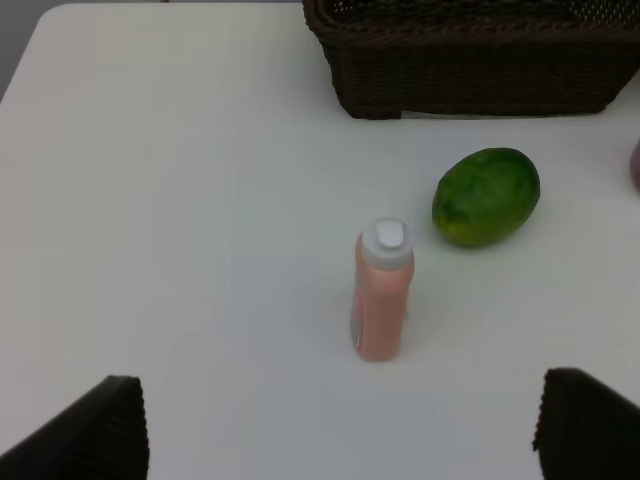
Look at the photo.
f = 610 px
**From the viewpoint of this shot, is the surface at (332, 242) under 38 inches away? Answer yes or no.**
Yes

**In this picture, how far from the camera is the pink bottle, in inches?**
Roughly 13.0 inches

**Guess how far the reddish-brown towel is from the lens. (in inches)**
I can't find the reddish-brown towel in this picture.

